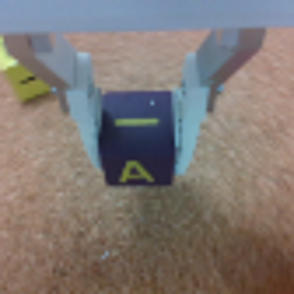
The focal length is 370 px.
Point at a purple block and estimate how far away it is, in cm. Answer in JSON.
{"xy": [138, 138], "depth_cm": 17.1}
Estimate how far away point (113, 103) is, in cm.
18.2
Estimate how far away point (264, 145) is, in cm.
24.5
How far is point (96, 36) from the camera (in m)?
0.312
